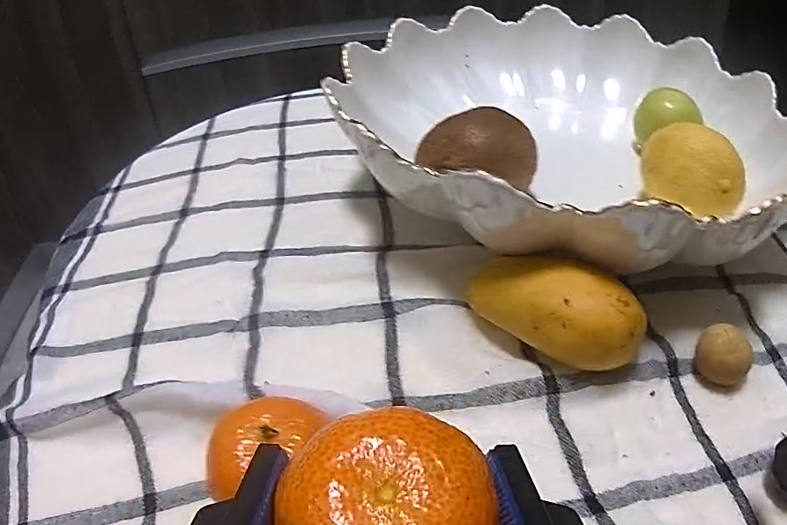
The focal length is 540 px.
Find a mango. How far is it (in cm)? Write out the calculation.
Pixel: (560, 307)
Endpoints: (538, 350), (579, 261)
Size in pixels = √((579 - 538)² + (350 - 261)²) = 98 px
Physical size ≈ 3.9 cm
Distance from the camera = focal length · physical size / size in pixels = 540 · 3.9 / 98 = 21.5 cm
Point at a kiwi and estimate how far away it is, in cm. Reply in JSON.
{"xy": [487, 140], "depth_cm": 24.2}
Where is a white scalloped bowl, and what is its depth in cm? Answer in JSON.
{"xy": [575, 85], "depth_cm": 37.1}
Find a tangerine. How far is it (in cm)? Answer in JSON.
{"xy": [384, 506], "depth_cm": 9.2}
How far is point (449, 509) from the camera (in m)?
0.092
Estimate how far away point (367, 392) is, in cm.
21.7
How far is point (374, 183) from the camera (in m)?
0.324
